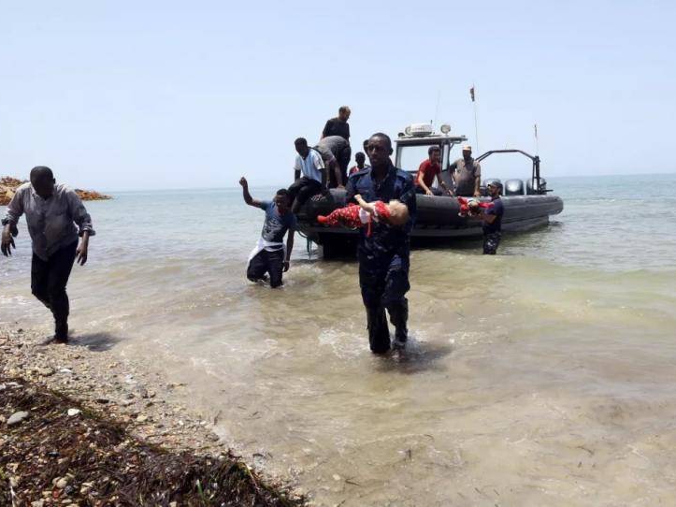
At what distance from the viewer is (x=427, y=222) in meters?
10.2

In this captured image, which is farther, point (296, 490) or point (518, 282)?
point (518, 282)

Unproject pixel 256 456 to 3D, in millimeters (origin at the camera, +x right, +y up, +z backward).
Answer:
(-406, -1009, -2827)

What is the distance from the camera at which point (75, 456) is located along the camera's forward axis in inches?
99.8

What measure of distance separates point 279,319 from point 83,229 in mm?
2067

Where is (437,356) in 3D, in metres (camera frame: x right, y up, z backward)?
(0.79, -0.82, -4.52)

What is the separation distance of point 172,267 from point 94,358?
564 cm

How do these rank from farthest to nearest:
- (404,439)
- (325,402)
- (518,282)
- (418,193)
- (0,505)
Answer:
(418,193) → (518,282) → (325,402) → (404,439) → (0,505)

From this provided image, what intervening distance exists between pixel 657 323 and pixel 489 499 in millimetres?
3768

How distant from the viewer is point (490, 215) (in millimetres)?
9435

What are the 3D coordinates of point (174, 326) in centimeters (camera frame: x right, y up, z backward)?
(-163, -73, -562)

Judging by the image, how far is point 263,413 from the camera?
133 inches

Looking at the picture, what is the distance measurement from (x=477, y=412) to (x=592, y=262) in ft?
22.6

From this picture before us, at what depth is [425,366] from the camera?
4271 millimetres

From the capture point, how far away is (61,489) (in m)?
2.32

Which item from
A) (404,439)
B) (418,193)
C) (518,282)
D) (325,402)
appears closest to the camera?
(404,439)

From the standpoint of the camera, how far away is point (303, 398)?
3657mm

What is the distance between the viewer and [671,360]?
426cm

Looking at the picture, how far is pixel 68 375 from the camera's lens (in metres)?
3.92

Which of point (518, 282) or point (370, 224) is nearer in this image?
point (370, 224)

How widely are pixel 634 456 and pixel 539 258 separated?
714 centimetres

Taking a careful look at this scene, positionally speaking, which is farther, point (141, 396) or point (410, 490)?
point (141, 396)

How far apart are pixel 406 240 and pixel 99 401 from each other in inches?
92.2
